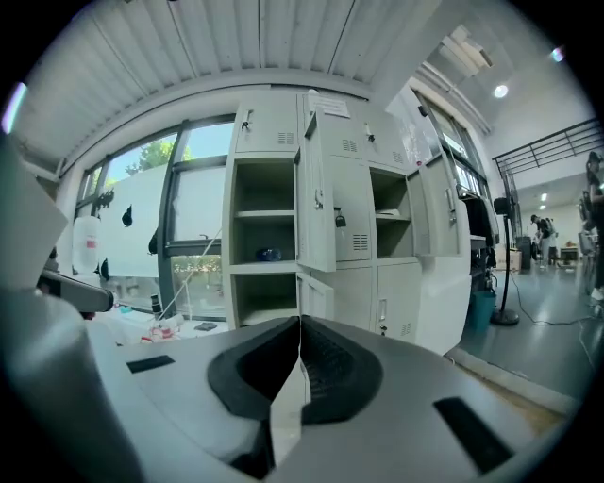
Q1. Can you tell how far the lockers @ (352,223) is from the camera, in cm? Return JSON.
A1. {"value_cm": 54.4}

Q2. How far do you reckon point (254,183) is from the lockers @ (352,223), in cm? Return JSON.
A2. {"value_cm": 53.4}

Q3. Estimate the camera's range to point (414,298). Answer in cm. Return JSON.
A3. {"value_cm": 58.5}

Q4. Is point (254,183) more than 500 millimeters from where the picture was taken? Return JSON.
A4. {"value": true}

